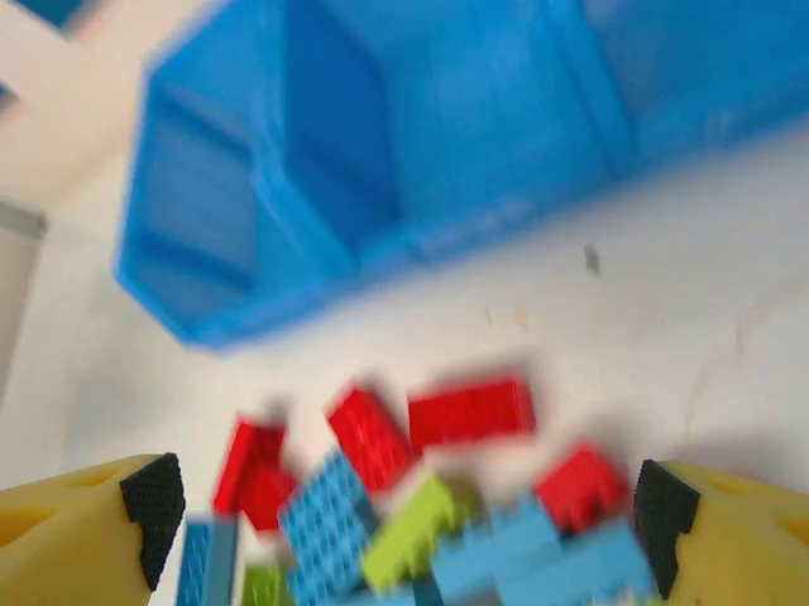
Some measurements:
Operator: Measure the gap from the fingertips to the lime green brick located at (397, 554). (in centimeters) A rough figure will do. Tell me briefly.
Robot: 18 cm in a straight line.
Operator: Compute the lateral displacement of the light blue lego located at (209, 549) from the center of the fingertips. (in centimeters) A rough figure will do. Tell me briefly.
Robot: Approximately 13 cm to the left.
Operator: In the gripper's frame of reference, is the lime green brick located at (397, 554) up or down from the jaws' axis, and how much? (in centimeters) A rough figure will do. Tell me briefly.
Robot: Move 15 cm down.
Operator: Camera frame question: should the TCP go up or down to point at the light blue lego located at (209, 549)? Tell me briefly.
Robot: Camera frame says down.
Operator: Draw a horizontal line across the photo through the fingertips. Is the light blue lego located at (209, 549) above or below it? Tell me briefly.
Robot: The light blue lego located at (209, 549) appears below the fingertips in the photo.
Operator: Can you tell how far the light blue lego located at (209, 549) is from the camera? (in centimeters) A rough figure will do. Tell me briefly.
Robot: Depth: 33 cm.
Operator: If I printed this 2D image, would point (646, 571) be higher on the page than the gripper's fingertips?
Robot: No.
